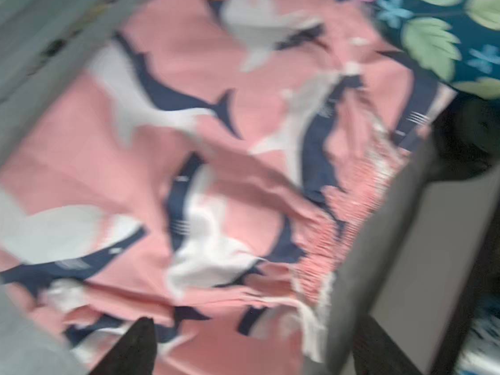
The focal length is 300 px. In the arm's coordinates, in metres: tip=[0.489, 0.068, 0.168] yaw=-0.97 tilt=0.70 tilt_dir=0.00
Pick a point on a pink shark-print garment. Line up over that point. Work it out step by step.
Pink shark-print garment: pixel (198, 152)
Going straight down, the gripper lands at: (181, 260)
Offset right in the picture ~ 0.011 m
Offset up in the picture ~ 0.069 m
Picture right, in the arm's axes = (cos(yaw), sin(yaw)) = (cos(-0.97), sin(-0.97)) = (0.565, -0.825)
Picture up, in the arm's axes = (-sin(yaw), cos(yaw)) = (0.825, 0.565)
Move = offset right * picture right + offset up * picture up = 0.011 * (0.565, -0.825) + 0.069 * (0.825, 0.565) = (0.063, 0.030) m
New position = tip + move = (0.489, 0.068) + (0.063, 0.030) = (0.552, 0.098) m
Distance to move = sqrt(0.063**2 + 0.030**2) = 0.070 m
Already lined up (within 0.02 m)? 0.070 >= 0.02, so no
